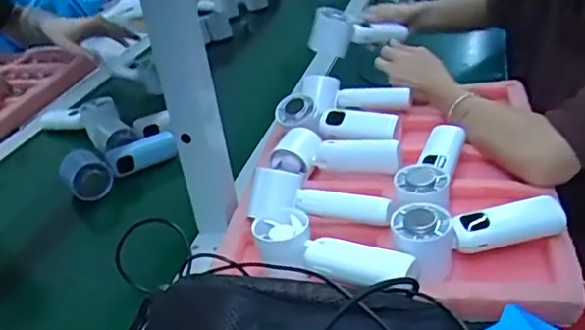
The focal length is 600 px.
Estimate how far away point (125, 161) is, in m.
0.785
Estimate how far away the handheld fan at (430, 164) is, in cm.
63.6
